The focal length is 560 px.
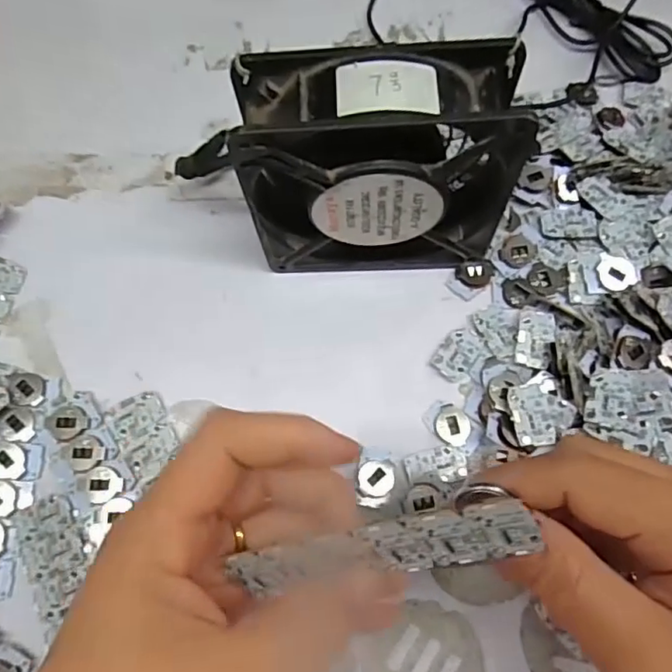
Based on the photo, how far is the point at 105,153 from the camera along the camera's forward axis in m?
0.352

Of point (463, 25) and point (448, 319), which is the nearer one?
point (448, 319)

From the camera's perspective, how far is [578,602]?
166 millimetres

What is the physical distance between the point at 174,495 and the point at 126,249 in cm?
20.3

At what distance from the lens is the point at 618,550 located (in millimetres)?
172

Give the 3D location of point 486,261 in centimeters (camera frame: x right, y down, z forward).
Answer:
(8.5, -4.2, 31.8)

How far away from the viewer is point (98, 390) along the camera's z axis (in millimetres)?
297

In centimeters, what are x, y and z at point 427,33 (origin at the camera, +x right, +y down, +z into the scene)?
(6.3, -20.7, 38.7)

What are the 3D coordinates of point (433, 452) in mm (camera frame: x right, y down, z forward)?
(49, 59, 284)

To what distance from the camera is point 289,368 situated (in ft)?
1.005

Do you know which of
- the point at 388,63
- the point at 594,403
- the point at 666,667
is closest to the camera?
the point at 666,667

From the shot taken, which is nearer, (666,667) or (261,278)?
(666,667)

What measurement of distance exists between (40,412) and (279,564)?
166mm

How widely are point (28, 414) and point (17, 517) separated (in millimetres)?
50

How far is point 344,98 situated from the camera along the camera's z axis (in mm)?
217

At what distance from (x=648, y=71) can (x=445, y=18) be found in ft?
0.450

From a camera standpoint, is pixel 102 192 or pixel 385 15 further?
pixel 385 15

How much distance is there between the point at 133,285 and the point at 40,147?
0.375 ft

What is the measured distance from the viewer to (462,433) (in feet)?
0.941

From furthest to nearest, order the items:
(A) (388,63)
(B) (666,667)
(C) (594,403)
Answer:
(C) (594,403)
(A) (388,63)
(B) (666,667)

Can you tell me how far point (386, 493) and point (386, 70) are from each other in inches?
7.46

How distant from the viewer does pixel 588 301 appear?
0.310m

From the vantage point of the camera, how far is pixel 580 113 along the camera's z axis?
1.165 ft
